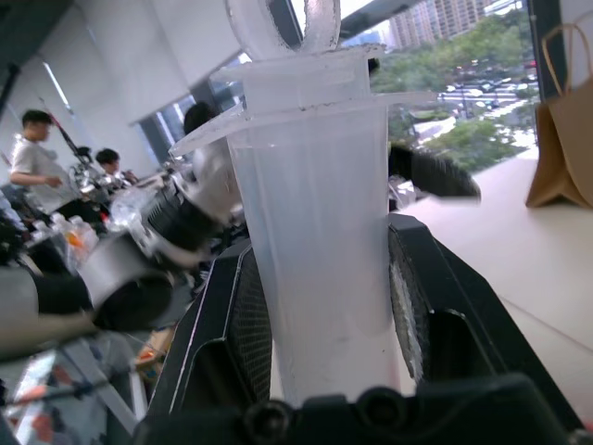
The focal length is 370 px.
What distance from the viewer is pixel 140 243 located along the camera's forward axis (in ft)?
0.985

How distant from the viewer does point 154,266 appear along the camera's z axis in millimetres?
299

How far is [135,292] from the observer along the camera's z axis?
0.294 m

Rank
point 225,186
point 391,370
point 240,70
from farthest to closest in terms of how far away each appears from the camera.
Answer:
point 225,186 > point 391,370 > point 240,70

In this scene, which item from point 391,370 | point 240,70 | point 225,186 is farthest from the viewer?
point 225,186

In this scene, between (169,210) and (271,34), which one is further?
(169,210)

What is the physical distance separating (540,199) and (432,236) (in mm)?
612

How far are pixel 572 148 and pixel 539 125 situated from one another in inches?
2.27

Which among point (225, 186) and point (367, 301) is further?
point (225, 186)

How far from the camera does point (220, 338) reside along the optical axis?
61 millimetres

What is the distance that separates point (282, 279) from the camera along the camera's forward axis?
85mm

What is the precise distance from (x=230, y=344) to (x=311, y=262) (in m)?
0.028

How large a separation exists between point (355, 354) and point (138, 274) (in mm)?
242

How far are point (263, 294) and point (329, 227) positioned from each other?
0.082 feet

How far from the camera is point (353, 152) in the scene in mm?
75

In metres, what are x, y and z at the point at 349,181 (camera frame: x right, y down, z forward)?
(0.012, -0.009, 0.077)

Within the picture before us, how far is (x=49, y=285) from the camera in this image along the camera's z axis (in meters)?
0.306

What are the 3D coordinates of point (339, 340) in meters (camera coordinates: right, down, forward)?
(0.012, 0.029, 0.090)

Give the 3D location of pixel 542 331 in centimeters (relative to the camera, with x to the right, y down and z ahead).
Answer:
(24.4, 10.6, 35.2)

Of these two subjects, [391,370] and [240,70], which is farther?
[391,370]

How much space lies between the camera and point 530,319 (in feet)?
1.217

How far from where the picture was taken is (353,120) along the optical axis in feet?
0.240
